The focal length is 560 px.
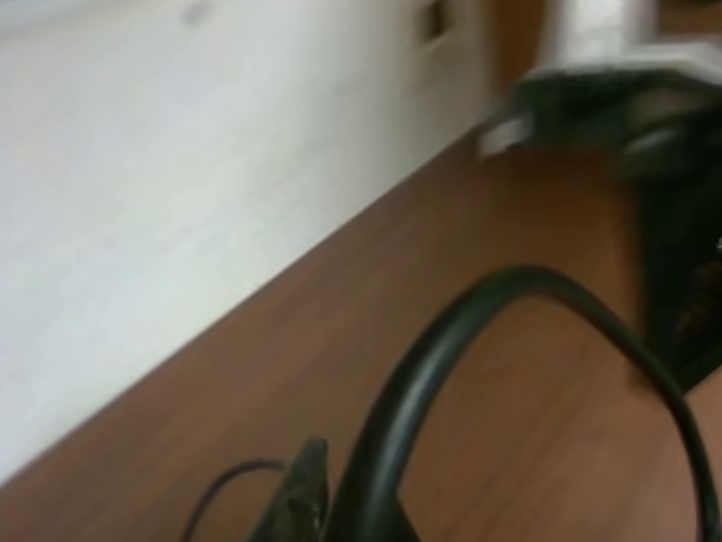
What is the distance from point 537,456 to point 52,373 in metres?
0.46

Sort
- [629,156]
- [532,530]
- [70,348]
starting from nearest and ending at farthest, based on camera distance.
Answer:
[629,156] → [532,530] → [70,348]

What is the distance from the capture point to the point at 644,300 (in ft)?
0.65

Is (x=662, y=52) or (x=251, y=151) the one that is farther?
(x=251, y=151)

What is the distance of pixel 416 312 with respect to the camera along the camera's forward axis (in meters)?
0.65

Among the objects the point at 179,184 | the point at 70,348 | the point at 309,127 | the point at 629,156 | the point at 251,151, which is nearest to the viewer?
the point at 629,156

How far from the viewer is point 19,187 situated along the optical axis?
487 mm

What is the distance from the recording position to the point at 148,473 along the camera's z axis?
20.51 inches

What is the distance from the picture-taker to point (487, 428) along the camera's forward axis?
50.0cm

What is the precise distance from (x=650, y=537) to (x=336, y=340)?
34.7 cm

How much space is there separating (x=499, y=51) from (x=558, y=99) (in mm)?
911

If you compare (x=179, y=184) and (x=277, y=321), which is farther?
(x=277, y=321)

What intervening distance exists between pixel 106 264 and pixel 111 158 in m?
0.11

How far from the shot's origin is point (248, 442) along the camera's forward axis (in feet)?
1.75

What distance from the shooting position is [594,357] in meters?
0.55

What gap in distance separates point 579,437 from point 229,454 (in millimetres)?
313

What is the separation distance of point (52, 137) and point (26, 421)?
10.89 inches

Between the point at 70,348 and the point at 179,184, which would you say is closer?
the point at 70,348

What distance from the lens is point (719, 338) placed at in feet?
0.63

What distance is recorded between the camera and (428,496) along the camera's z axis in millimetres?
455

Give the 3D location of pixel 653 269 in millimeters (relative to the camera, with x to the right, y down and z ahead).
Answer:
(99, -1, 193)

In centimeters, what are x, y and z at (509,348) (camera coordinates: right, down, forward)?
(15.1, 7.9, 57.7)

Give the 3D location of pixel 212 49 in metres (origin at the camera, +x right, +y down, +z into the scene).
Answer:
(-0.162, -0.241, 0.605)
